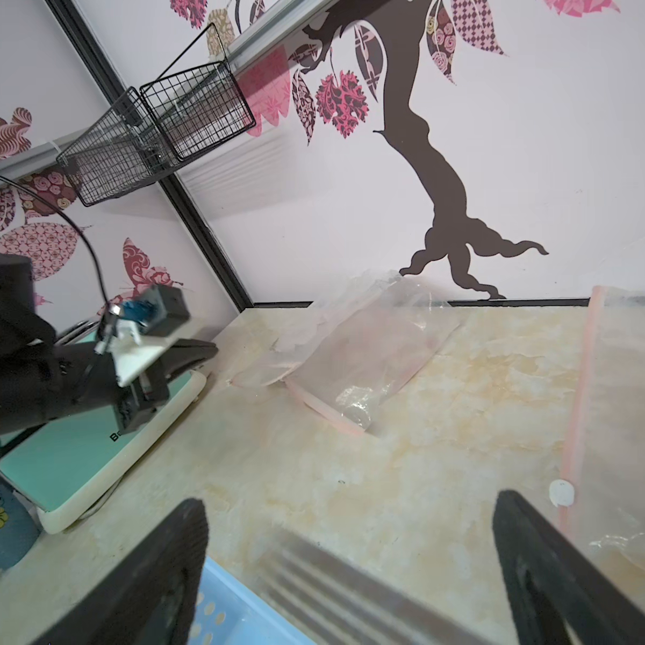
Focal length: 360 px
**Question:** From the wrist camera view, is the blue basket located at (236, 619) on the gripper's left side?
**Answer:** yep

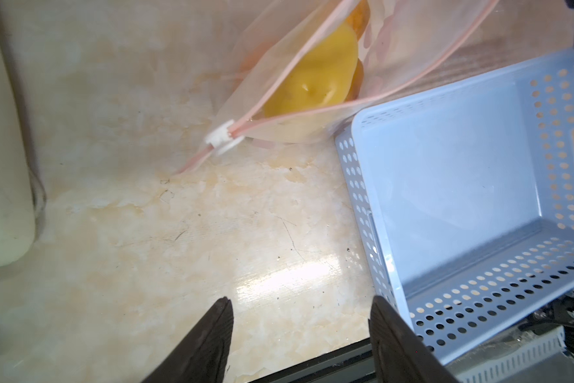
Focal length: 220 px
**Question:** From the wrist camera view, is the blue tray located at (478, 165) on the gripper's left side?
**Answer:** nope

